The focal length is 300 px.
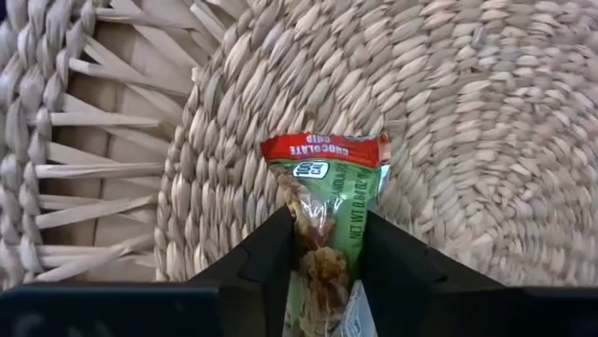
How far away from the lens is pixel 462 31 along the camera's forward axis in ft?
0.403

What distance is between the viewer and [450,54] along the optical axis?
0.123m

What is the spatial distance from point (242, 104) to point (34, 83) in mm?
61

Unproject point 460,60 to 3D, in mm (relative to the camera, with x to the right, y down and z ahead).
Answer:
(66, -46, 125)

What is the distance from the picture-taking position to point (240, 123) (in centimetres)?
10.6

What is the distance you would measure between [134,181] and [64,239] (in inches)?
1.15

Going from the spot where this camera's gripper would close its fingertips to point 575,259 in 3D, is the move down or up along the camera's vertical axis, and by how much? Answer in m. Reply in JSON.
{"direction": "down", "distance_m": 0.028}

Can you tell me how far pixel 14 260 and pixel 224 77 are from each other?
0.088 m

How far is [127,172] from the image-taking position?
9.9cm

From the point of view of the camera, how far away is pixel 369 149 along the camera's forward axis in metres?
0.093

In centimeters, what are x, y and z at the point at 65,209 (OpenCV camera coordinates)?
(-7.6, 1.2, 9.7)

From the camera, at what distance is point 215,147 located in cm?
10.6

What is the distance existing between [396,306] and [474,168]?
3.60 inches

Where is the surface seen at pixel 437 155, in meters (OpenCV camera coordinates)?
(0.059, -0.007, 0.129)

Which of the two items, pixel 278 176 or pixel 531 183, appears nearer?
pixel 278 176

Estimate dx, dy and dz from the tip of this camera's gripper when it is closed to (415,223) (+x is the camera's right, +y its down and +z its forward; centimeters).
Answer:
(4.0, 0.4, 2.2)

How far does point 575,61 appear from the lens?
5.52 inches

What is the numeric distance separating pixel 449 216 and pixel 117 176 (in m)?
0.134

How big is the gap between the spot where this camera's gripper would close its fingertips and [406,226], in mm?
42

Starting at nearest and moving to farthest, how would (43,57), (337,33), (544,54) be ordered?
1. (43,57)
2. (337,33)
3. (544,54)

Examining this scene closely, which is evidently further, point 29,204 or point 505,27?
point 505,27

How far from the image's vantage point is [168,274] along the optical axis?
107mm

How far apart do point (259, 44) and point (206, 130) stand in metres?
0.035

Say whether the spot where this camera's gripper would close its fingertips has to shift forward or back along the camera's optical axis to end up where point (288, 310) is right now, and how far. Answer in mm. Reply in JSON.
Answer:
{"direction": "back", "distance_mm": 19}

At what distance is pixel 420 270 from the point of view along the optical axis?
0.063 metres

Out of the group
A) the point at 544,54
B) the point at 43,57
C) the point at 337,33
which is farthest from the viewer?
the point at 544,54
